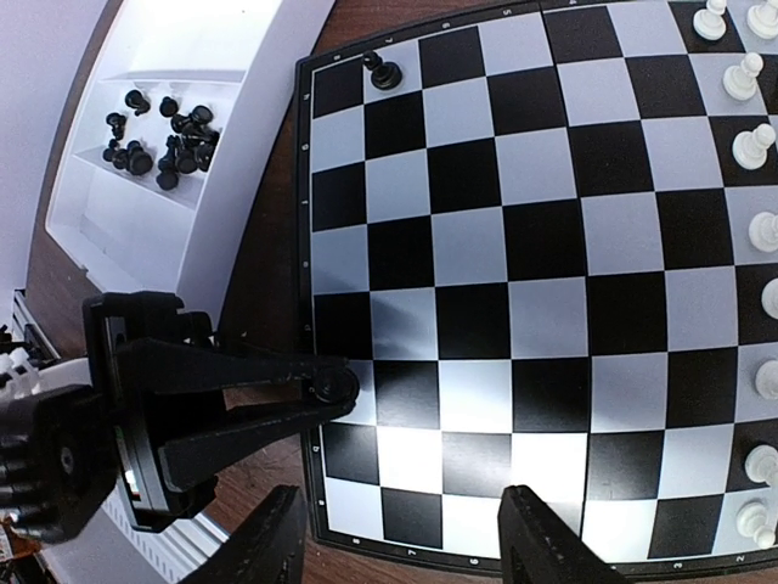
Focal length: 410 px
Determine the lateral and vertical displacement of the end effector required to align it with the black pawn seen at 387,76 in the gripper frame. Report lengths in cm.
left: 0.6 cm, up: 10.8 cm
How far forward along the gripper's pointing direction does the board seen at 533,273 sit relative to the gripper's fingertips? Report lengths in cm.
8.6 cm
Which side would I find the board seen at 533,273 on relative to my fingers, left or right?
right
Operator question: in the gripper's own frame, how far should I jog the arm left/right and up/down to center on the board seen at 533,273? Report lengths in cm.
right: 5.3 cm, up: 2.9 cm
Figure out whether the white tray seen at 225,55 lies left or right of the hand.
left
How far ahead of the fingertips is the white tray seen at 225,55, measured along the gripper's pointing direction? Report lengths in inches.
9.8 in
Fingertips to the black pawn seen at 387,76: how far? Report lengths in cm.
18.1 cm
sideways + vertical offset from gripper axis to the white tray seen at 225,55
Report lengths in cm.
left: 13.2 cm, up: 14.5 cm
